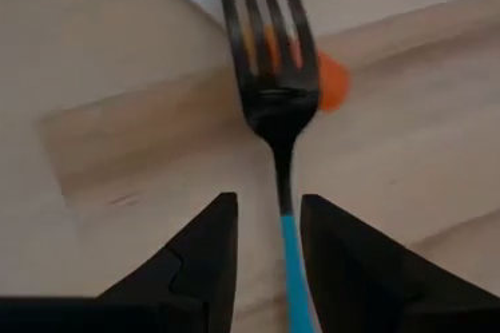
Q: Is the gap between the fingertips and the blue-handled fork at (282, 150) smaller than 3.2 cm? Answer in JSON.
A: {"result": false}
